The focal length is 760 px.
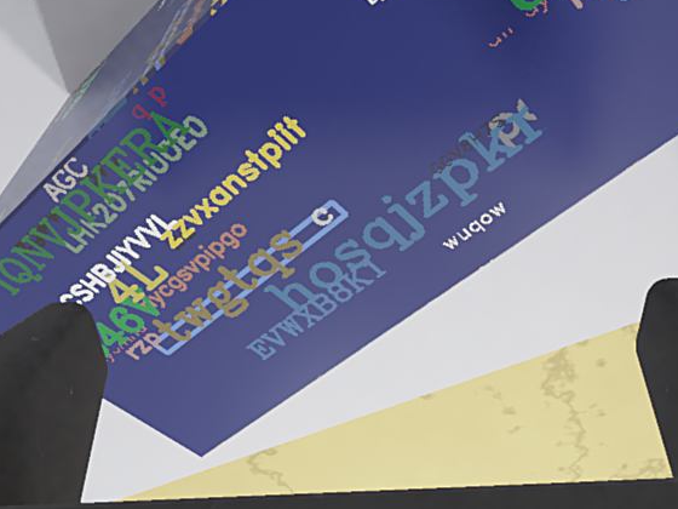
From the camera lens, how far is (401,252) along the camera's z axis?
0.485 ft

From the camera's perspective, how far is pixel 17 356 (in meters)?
0.10

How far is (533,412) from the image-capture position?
312 mm

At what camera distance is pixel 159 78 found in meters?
0.13

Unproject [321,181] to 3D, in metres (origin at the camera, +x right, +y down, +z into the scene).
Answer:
(-0.003, -0.013, 0.138)

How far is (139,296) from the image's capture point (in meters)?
0.16

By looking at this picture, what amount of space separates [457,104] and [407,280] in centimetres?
3.9

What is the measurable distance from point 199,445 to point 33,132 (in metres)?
0.12

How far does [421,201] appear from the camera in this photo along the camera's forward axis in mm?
141

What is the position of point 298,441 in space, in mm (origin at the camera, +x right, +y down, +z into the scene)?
(-17, 79, 324)

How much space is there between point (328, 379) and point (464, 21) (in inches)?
7.96

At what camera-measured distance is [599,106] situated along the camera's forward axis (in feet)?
0.42

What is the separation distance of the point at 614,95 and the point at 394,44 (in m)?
0.04

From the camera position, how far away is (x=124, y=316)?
15.9 cm

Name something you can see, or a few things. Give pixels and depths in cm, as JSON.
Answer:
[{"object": "box", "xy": [339, 158], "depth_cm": 13.5}]
